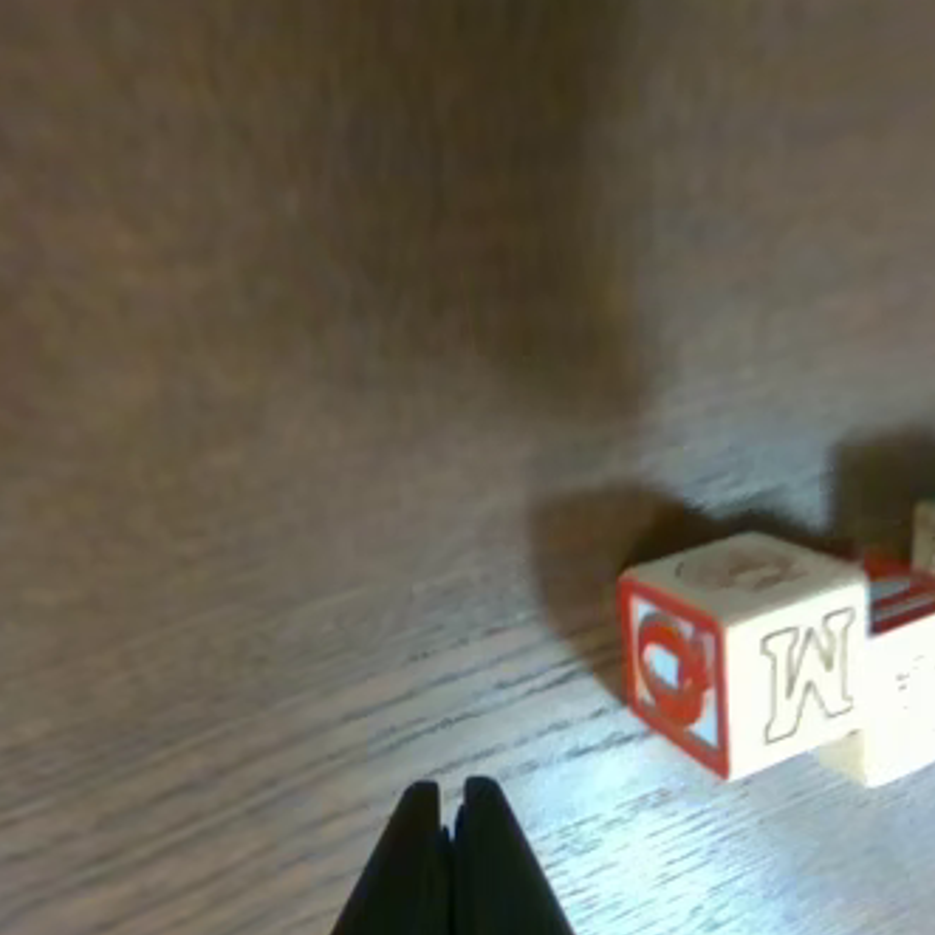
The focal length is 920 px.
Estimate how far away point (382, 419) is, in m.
0.14
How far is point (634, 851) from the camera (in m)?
0.18
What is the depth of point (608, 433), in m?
0.16
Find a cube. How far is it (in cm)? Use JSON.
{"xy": [744, 611], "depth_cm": 14.4}
